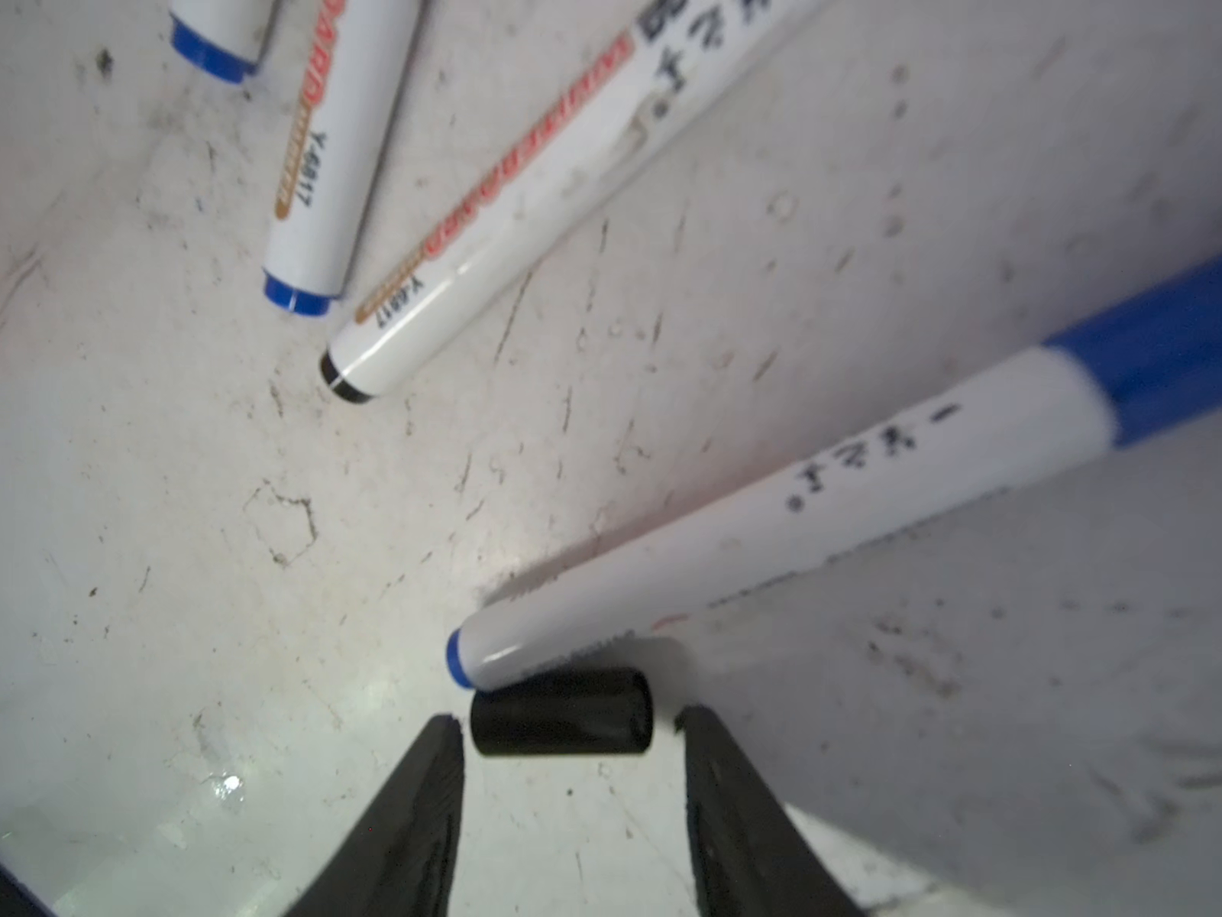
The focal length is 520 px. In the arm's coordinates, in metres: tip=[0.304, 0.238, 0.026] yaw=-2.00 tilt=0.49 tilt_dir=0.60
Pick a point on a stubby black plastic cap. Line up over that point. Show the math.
Stubby black plastic cap: at (563, 711)
Going straight down, the gripper lands at: (562, 737)
Error right in the picture ≈ 0.000 m
Error up in the picture ≈ 0.004 m
Picture right, in the arm's axes = (cos(yaw), sin(yaw)) = (cos(-2.00), sin(-2.00)) = (-0.416, -0.909)
Picture up, in the arm's axes = (-sin(yaw), cos(yaw)) = (0.909, -0.416)
Move = error right · picture right + error up · picture up = 0.000 · (-0.416, -0.909) + 0.004 · (0.909, -0.416) = (0.004, -0.002) m
Goal = tip + move = (0.304, 0.238) + (0.004, -0.002) = (0.308, 0.236) m
Length of the move = √(0.004² + (-0.002)²) = 0.004 m
Lined up before moving (within 0.02 m)? 0.004 < 0.02, so yes
